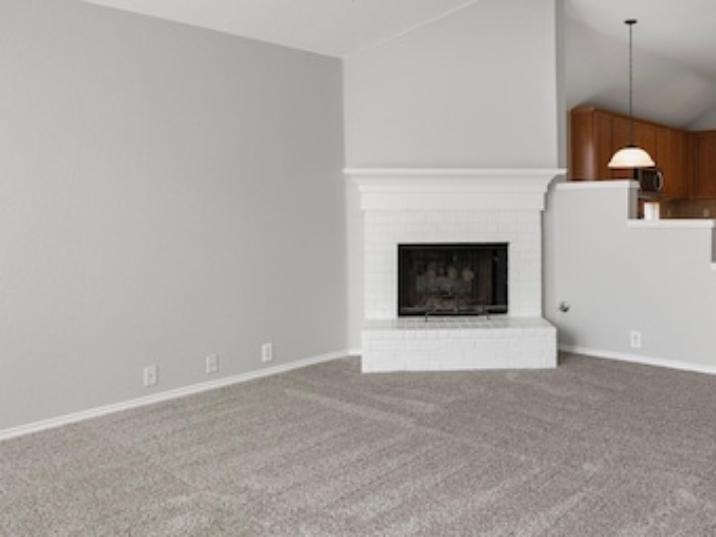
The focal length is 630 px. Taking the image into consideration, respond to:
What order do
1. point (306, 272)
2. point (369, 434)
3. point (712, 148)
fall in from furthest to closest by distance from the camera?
point (712, 148), point (306, 272), point (369, 434)

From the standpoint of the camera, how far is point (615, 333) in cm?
489

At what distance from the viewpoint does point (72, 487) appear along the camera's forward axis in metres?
3.14

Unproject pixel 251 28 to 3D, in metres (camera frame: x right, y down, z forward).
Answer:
(-0.73, -1.71, 4.53)

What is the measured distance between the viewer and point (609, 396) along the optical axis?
393cm

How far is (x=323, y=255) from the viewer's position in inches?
205

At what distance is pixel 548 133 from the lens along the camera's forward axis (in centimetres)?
489

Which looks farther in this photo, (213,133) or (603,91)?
(603,91)

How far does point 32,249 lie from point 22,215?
7.7 inches

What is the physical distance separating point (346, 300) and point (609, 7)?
3.39m

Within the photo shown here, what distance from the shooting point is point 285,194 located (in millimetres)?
4926

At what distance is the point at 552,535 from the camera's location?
7.68ft

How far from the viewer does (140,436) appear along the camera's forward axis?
373 centimetres

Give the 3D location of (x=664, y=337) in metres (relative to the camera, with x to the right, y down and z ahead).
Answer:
(2.34, 0.53, 4.61)

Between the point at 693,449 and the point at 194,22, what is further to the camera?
the point at 194,22

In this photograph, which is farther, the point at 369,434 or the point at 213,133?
the point at 213,133

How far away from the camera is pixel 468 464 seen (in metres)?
3.05

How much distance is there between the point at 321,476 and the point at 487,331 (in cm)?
207

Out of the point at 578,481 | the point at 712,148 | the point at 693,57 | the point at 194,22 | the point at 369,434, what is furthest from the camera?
the point at 712,148

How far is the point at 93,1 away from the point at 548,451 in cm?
363

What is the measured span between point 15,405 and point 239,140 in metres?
2.08

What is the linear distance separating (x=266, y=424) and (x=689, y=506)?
89.8 inches

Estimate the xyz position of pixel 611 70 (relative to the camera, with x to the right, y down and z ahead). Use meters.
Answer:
(2.79, -2.17, 6.48)
